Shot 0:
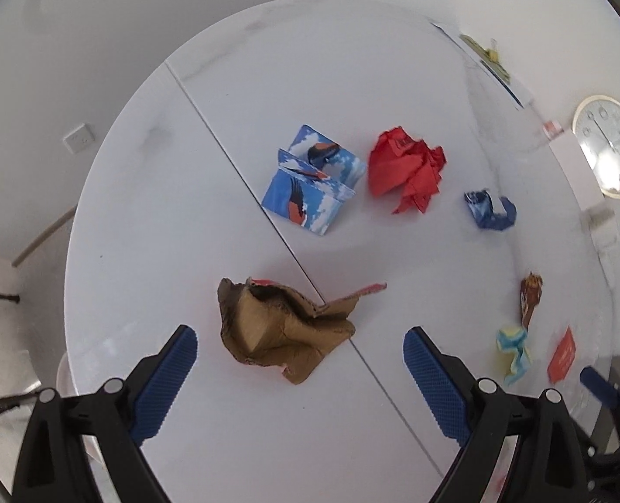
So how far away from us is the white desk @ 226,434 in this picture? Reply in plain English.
Around 14.1 centimeters.
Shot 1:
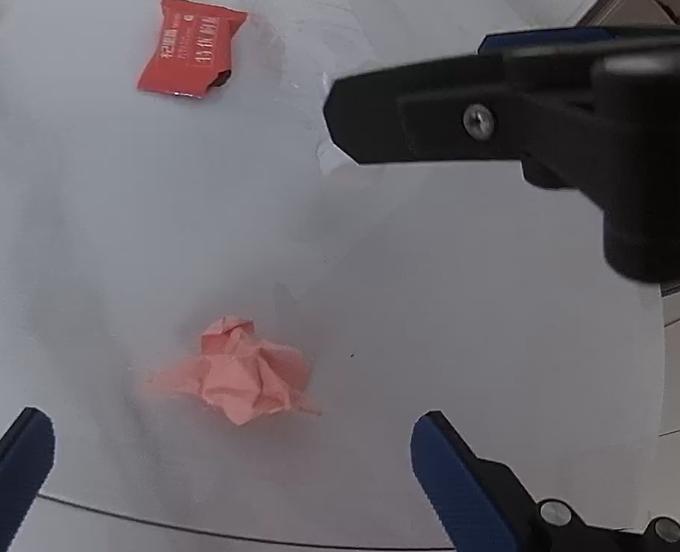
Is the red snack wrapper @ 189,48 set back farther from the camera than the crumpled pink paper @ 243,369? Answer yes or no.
yes
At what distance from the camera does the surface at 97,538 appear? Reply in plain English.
I'd estimate 13.9 centimeters.
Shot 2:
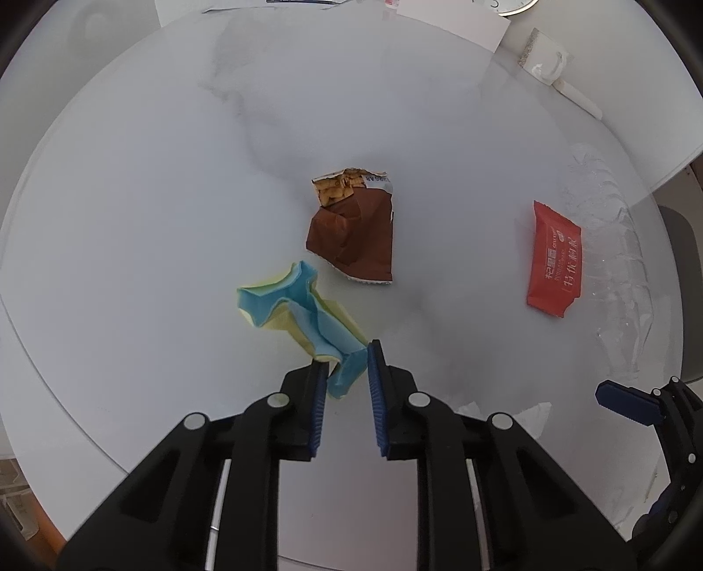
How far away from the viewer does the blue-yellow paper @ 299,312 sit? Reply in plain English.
Estimated at 10.7 centimeters.
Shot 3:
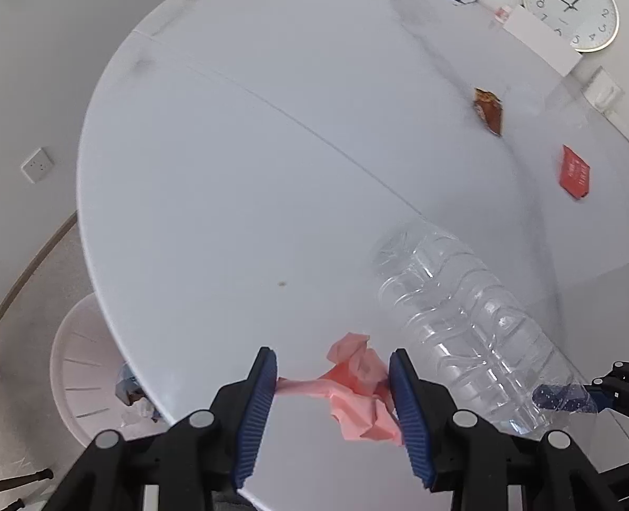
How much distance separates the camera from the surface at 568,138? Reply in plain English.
Around 39.1 centimeters.
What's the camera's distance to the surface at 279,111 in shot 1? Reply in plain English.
27.0 centimeters or so.
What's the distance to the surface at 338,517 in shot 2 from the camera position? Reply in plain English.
It's roughly 11.3 centimeters from the lens.
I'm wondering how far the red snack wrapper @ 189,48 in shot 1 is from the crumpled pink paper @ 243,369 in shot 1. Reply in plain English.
The distance is about 18.9 centimeters.
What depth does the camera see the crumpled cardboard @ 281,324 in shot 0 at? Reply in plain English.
I'd say 14.5 centimeters.
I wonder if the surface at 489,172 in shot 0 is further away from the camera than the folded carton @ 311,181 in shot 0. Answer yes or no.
yes
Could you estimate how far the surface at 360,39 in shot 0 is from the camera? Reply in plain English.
Somewhere near 29.1 centimeters.
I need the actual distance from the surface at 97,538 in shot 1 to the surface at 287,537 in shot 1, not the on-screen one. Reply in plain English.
Straight line: 8.0 centimeters.
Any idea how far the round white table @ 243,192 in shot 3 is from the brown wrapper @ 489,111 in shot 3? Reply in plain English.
Roughly 30.8 centimeters.
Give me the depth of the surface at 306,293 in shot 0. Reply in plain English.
The camera is 18.0 centimeters from the surface at 306,293 in shot 0.
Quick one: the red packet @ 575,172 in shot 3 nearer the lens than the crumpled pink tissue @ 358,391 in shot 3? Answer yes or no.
no
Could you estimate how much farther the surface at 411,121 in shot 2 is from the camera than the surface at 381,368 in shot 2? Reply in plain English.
The gap is 9.6 centimeters.
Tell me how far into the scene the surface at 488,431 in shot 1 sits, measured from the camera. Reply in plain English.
Depth: 25.1 centimeters.
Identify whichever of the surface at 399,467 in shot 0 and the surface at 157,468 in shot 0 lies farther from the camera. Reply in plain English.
The surface at 399,467 in shot 0.
